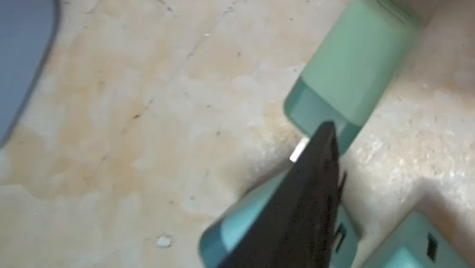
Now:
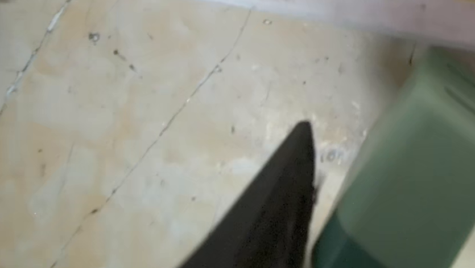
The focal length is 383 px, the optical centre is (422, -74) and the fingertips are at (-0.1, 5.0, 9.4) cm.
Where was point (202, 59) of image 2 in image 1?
[220, 2]
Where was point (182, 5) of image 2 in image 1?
out of view
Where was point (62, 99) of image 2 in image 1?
[118, 33]
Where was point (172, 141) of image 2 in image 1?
[195, 63]
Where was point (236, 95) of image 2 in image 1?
[242, 29]
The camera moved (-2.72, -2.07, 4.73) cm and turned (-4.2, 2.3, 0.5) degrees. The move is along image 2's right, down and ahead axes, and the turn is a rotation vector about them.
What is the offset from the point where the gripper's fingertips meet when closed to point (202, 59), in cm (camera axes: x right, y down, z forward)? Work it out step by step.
Same point in image 1: (220, 2)
Lens distortion: small
Without the rotation = (220, 2) rotated by (4.2, -2.3, -0.5) degrees = (203, -24)
Shift in y = -24 − 59 = -83 px
Pixels from centre = -24 − (-74) = 50 px
Depth = (focal length × move down − pixels from centre × move ahead) ÷ shift = (383 × (-2.07) − 50 × 4.73) ÷ (-83) = (-792.81 − 236.5) ÷ (-83) = -1029.31 ÷ (-83) = 12.4 cm
Right of the camera ≈ -7.2 cm
Down from the camera ≈ 4.0 cm
From the fingertips = (right, down, depth) − fingertips = (-7.2, 4.0, 12.4) − (-0.1, 5.0, 9.4) = (-7.1, -1.0, 3.0) cm
Would closing now pinch that exact spot? no
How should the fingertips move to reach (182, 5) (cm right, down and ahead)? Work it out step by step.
Same point in image 1: out of view, so can't triangulate
Estimated depth ≈ 13.0 cm
Right of the camera ≈ -8.2 cm
Down from the camera ≈ 2.5 cm
From the fingertips = (right, down, depth) − fingertips = (-8.2, 2.5, 13.0) − (-0.1, 5.0, 9.4) = (-8.1, -2.5, 3.6) cm
Would closing now pinch that exact spot? no
